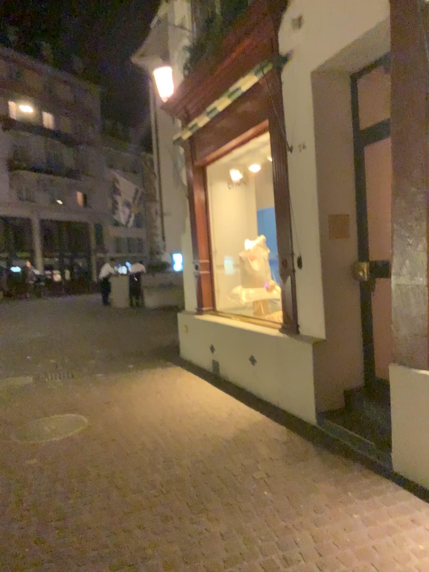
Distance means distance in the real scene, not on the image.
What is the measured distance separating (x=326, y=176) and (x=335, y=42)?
100cm

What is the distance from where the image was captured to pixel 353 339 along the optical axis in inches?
163

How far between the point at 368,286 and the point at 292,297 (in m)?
0.72

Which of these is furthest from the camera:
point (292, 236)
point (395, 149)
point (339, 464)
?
point (292, 236)

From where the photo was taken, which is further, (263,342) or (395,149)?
(263,342)

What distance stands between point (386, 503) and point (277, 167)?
9.47 feet

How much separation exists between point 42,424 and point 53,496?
5.19 ft

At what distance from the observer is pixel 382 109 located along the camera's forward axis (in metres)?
4.04

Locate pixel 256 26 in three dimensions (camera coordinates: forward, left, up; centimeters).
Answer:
(436, -40, 230)

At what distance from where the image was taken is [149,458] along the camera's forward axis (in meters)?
3.68

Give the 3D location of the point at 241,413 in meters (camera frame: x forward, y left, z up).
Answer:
(4.52, -0.26, -1.26)

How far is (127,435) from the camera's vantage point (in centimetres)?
419

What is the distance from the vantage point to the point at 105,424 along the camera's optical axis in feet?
14.9

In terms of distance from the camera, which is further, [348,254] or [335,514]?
[348,254]

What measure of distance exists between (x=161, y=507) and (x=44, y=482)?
3.33 feet

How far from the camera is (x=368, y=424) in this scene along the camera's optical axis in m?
3.67

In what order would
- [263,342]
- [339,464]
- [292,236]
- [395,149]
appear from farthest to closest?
1. [263,342]
2. [292,236]
3. [339,464]
4. [395,149]

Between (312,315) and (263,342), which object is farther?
(263,342)

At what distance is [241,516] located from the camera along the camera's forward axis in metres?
2.77

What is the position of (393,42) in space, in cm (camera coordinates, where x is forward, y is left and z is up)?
(297, -112, 147)

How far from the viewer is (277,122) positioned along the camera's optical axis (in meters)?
4.40

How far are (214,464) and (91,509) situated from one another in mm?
902

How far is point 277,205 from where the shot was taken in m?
4.50
